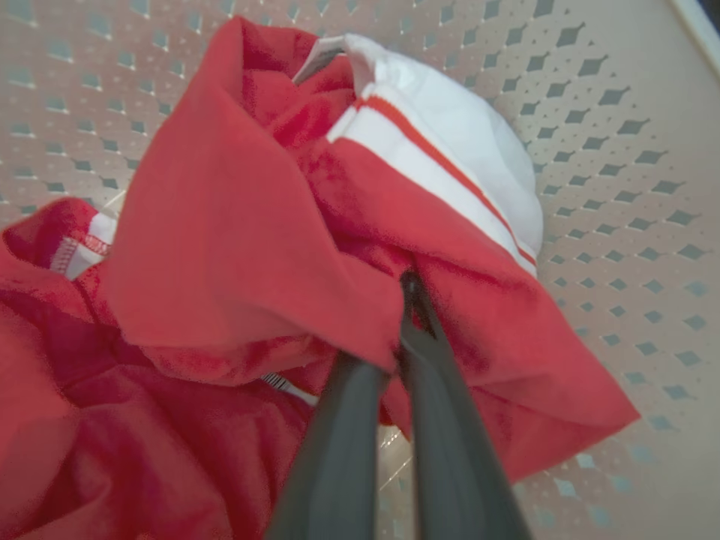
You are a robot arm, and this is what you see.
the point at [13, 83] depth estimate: 11cm.
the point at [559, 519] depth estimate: 12cm.
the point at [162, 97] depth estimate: 15cm.
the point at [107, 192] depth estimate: 18cm.
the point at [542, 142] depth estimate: 13cm.
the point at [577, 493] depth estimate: 12cm.
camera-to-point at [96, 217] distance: 18cm.
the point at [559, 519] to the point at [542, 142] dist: 13cm.
